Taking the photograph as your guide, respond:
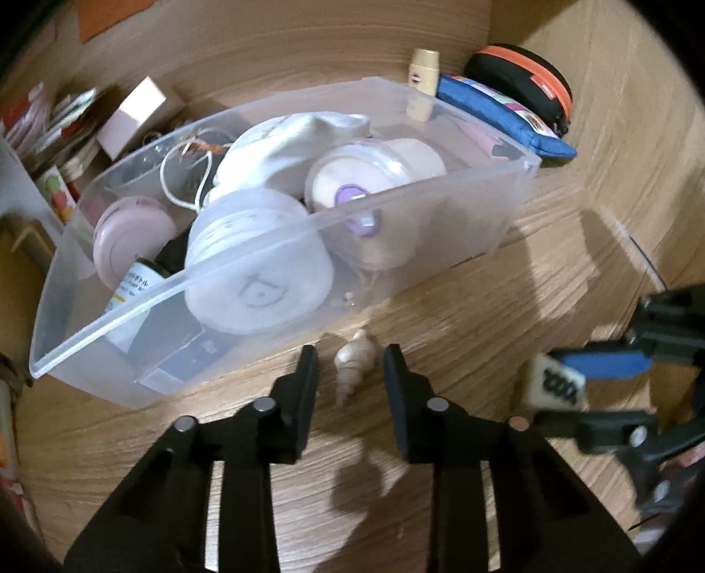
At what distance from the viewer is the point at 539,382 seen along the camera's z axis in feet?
0.28

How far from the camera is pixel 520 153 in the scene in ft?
0.36

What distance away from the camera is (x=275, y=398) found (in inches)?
3.23

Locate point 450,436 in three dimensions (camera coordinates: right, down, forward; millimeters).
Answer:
(27, 41, 62)

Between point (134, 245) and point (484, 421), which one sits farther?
point (134, 245)

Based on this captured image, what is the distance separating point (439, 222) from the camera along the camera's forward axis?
0.11 meters

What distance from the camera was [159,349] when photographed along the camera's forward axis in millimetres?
79

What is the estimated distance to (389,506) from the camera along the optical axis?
8.7 centimetres

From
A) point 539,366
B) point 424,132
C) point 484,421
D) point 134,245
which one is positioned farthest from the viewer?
point 424,132

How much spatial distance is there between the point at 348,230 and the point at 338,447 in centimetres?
9.1

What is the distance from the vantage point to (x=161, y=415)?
0.11m

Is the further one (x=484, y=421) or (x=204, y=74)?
(x=204, y=74)

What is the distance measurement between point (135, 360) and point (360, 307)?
4.31 inches

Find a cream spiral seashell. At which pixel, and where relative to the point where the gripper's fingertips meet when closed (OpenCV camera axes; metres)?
(352,366), offset (0.001, 0.000, -0.016)

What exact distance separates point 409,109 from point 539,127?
16.3cm

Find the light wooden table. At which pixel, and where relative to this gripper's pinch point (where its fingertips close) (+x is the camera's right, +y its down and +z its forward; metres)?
(550,287), offset (0.138, -0.034, 0.021)

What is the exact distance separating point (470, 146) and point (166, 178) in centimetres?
22.3

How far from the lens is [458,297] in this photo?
150mm

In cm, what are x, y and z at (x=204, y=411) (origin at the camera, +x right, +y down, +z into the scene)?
(-7.4, 6.3, 11.1)

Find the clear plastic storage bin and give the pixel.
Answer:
(463,229)
